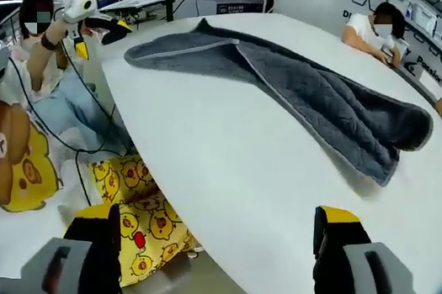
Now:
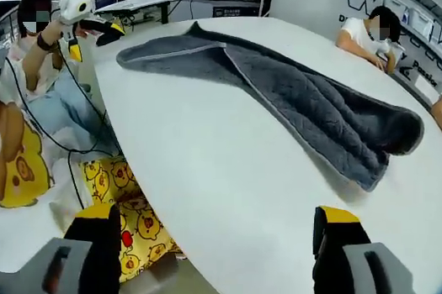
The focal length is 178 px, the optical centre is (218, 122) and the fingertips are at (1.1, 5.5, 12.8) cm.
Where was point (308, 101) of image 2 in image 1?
[322, 97]
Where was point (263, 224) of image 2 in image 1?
[271, 222]
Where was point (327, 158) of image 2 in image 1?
[343, 154]
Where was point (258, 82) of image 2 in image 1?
[272, 79]
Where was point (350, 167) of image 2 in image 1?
[364, 162]
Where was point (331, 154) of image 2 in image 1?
[346, 150]
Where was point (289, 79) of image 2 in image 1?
[302, 76]
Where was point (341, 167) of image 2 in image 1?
[356, 163]
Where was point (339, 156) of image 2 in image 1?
[354, 152]
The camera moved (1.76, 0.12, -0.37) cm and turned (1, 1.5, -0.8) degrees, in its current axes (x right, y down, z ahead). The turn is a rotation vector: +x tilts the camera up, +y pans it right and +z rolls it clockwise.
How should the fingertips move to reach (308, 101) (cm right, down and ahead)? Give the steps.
In image 1: (322, 97)
Lens distortion: too large to triangulate
Estimated depth: about 26.1 cm
Right of the camera: about 14.7 cm
Down from the camera: about -3.6 cm
From the fingertips = (right, down, depth) - fingertips = (14.7, -3.6, 26.1) - (1.1, 5.5, 12.8) = (13.6, -9.1, 13.3) cm
If I closed now, would that point be between the fingertips? no
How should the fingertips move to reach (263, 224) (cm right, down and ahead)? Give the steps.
In image 1: (271, 222)
Lens distortion: too large to triangulate
Estimated depth: about 15.1 cm
Right of the camera: about 4.5 cm
Down from the camera: about 10.1 cm
From the fingertips = (right, down, depth) - fingertips = (4.5, 10.1, 15.1) - (1.1, 5.5, 12.8) = (3.4, 4.6, 2.3) cm
If I closed now, would that point be between the fingertips? no
